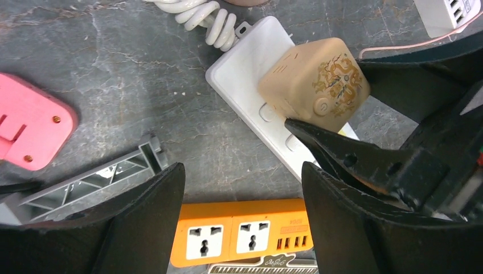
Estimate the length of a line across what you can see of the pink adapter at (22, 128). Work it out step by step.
True size ≈ 5.8 cm
Edge pixels: (5, 160), (43, 90)
Apparent size = √((43 − 5)² + (160 − 90)²) = 80 px
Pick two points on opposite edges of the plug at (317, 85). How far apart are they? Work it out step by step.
True size ≈ 6.4 cm
Edge pixels: (287, 117), (350, 52)
Apparent size = √((350 − 287)² + (117 − 52)²) = 91 px
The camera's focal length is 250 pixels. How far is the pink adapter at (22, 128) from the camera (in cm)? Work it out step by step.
Depth = focal length × true size / apparent size = 250 × 5.8 / 80 = 18.1 cm
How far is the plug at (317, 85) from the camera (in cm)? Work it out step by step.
Depth = focal length × true size / apparent size = 250 × 6.4 / 91 = 17.6 cm
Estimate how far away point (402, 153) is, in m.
0.104
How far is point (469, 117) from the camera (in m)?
0.112
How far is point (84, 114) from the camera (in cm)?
20.2
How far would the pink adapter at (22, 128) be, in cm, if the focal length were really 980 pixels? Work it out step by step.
Depth = focal length × true size / apparent size = 980 × 5.8 / 80 = 71.0 cm
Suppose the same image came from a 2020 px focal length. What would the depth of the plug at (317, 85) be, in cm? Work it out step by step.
Depth = focal length × true size / apparent size = 2020 × 6.4 / 91 = 142.1 cm
